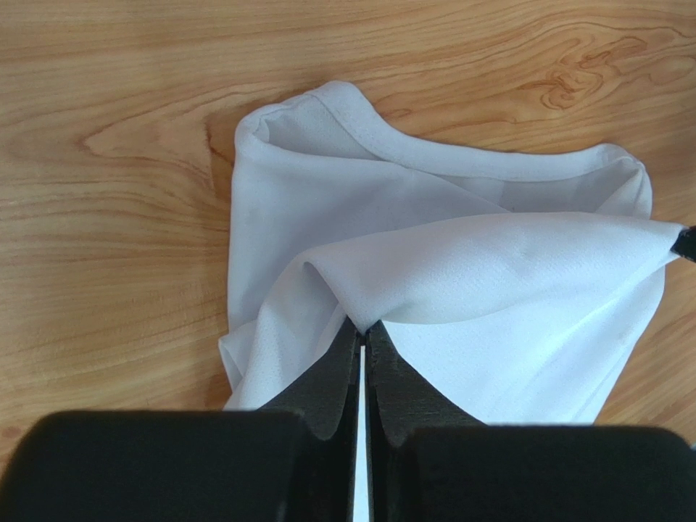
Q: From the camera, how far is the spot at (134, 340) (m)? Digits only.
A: 0.186
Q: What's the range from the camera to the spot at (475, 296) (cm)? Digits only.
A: 16.2
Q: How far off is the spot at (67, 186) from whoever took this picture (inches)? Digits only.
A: 6.3
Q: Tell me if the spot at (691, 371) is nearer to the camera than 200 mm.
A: No
